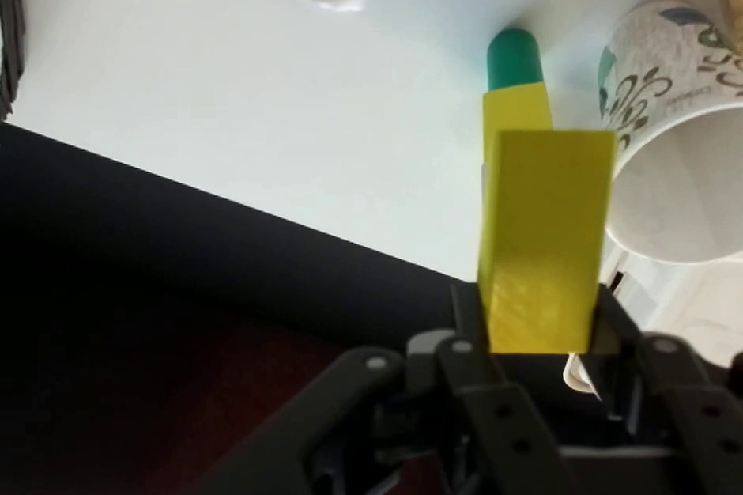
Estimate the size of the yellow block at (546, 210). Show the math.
Physical size ≈ 5.8 cm
Edges: (534, 353), (553, 131)
Apparent size = √((553 - 534)² + (353 - 131)²) = 223 px
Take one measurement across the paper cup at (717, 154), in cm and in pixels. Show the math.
Physical size ≈ 10.8 cm
Edges: (711, 23), (723, 257)
Apparent size = √((723 - 711)² + (257 - 23)²) = 234 px
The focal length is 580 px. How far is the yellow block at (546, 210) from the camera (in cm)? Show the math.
Depth = focal length · physical size / apparent size = 580 · 5.8 / 223 = 15.1 cm
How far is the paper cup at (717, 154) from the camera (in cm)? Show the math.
Depth = focal length · physical size / apparent size = 580 · 10.8 / 234 = 26.8 cm
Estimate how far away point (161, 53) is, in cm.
33.2
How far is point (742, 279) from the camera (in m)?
0.341
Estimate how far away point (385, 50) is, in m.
0.323
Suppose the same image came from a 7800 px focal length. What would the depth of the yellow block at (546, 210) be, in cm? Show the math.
Depth = focal length · physical size / apparent size = 7800 · 5.8 / 223 = 202.9 cm
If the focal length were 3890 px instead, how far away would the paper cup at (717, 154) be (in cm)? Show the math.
Depth = focal length · physical size / apparent size = 3890 · 10.8 / 234 = 179.5 cm
